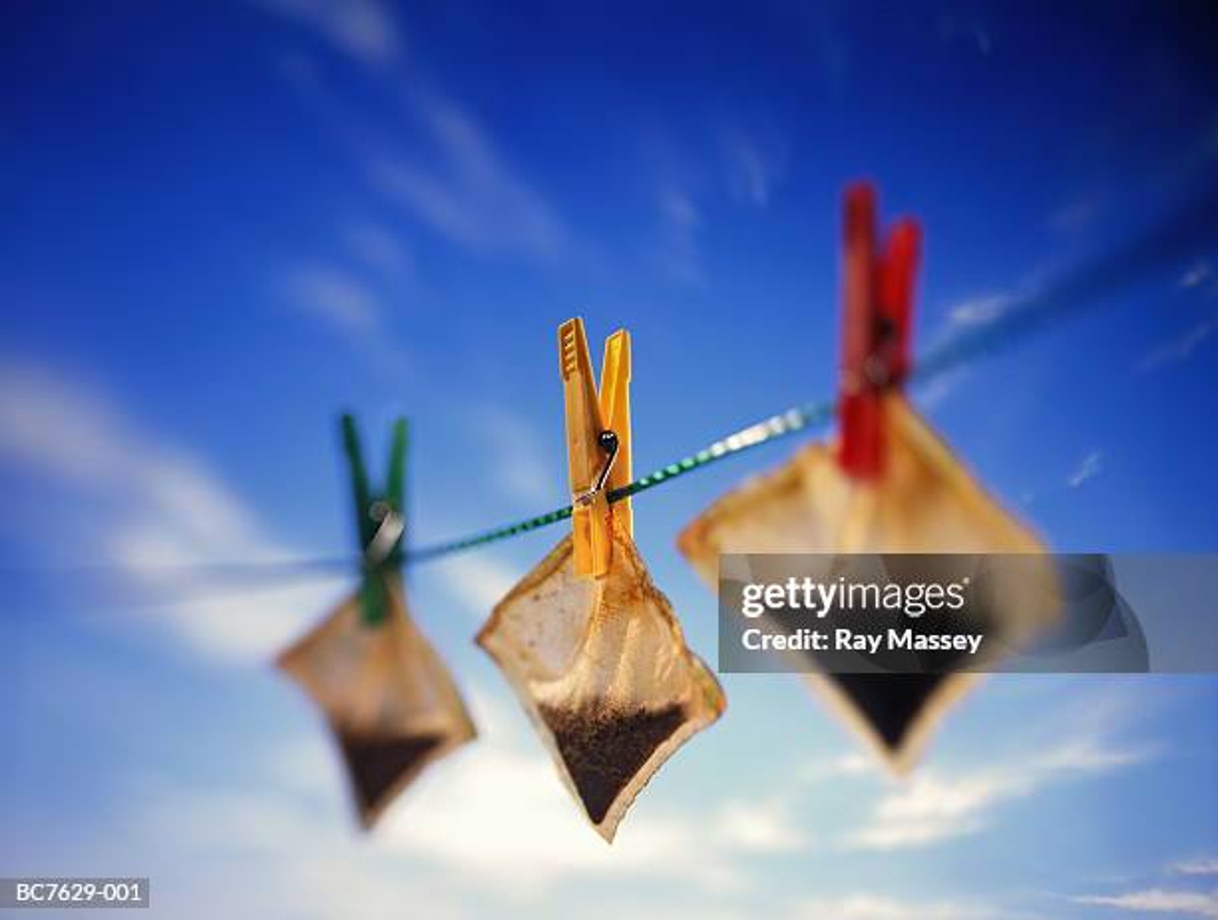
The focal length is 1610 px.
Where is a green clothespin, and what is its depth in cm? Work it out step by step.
Position in the image: (377, 516)
Edges: (379, 622), (395, 423)
Apparent size = sqrt((395 - 379)^2 + (622 - 423)^2) = 200 px
Physical size: about 6.7 cm
Distance from the camera = focal length * physical size / apparent size = 1610 * 6.7 / 200 = 53.9 cm
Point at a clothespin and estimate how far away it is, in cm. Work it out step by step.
Position in the image: (872, 327)
Edges: (862, 478), (874, 190)
Apparent size = sqrt((874 - 862)^2 + (478 - 190)^2) = 288 px
Physical size: about 6.6 cm
Distance from the camera = focal length * physical size / apparent size = 1610 * 6.6 / 288 = 36.9 cm
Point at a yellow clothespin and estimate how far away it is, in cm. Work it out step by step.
Position in the image: (596, 443)
Edges: (582, 319), (600, 576)
Apparent size = sqrt((600 - 582)^2 + (576 - 319)^2) = 258 px
Physical size: about 7.4 cm
Distance from the camera = focal length * physical size / apparent size = 1610 * 7.4 / 258 = 46.2 cm
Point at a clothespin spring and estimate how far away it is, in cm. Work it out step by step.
Position in the image: (606, 470)
Edges: (586, 506), (615, 433)
Apparent size = sqrt((615 - 586)^2 + (506 - 433)^2) = 79 px
Physical size: about 2.3 cm
Distance from the camera = focal length * physical size / apparent size = 1610 * 2.3 / 79 = 46.9 cm
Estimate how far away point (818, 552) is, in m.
0.396
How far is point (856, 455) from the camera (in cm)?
37.5
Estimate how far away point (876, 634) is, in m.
0.402
